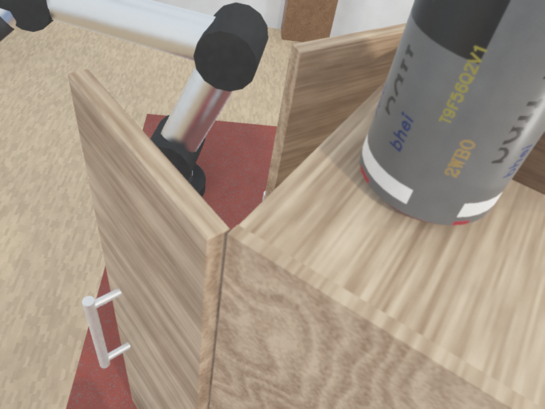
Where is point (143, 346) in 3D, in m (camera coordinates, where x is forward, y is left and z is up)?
(0.463, 0.128, -0.141)

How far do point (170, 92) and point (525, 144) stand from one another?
2.271m

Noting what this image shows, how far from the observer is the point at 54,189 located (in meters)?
1.782

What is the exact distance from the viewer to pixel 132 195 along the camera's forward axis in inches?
11.67

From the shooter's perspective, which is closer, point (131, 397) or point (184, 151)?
point (131, 397)

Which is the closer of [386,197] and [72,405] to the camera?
[386,197]

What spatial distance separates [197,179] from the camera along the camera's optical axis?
998 mm

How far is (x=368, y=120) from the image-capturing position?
31.7 cm

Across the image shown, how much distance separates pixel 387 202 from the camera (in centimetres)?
25.2

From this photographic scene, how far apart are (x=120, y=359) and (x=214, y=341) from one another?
0.498 meters

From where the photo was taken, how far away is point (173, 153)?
34.50 inches

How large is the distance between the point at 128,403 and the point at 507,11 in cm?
71.0

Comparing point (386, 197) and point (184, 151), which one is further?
point (184, 151)

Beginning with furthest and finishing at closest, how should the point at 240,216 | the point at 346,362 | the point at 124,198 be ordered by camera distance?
the point at 240,216 → the point at 124,198 → the point at 346,362

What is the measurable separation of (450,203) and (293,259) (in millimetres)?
85

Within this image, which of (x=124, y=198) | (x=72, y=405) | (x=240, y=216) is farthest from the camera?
(x=240, y=216)

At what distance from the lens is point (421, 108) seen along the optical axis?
212mm

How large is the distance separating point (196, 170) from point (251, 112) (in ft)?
4.402

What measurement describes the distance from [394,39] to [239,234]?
11.18 inches

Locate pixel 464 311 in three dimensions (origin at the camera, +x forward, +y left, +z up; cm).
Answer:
(21.7, -9.0, -5.0)

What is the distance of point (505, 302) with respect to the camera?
0.224 meters

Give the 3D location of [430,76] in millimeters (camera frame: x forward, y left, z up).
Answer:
(203, -69, 56)

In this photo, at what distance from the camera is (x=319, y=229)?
0.241 metres
